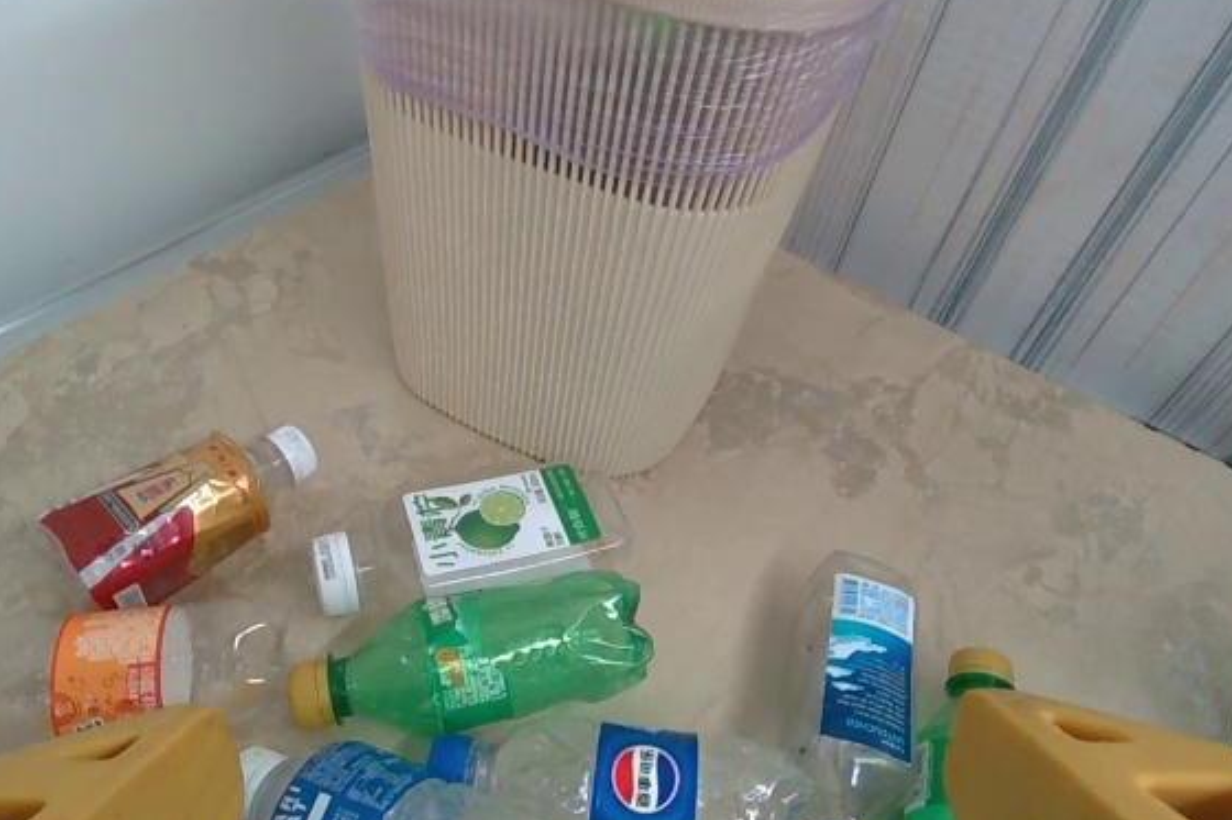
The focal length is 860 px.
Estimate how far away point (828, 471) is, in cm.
55.2
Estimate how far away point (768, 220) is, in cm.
41.2
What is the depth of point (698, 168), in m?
0.358
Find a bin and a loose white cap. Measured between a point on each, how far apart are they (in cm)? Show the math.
Bin: pixel (588, 229), depth ~ 39.0 cm
Loose white cap: pixel (335, 570), depth ~ 40.7 cm
Offset across the image ~ 19.8 cm
Depth offset = 40.7 - 39.0 = 1.7 cm
Straight-line distance = sqrt(offset across the image**2 + depth offset**2) = sqrt(19.8**2 + 1.7**2) = 19.9 cm
